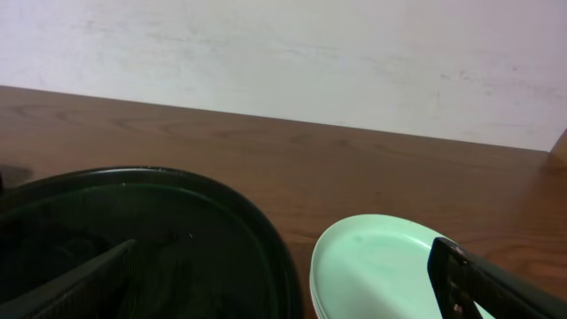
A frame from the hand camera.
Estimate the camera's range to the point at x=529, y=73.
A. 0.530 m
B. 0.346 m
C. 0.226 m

A

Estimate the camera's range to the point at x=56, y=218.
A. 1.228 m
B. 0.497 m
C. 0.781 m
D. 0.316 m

D

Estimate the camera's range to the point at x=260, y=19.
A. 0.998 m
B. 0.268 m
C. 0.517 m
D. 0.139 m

C

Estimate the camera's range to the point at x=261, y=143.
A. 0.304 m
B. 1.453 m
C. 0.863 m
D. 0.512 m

D

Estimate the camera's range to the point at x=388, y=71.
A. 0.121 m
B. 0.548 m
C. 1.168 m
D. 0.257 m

B

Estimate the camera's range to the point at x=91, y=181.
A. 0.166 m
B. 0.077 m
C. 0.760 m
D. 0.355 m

D

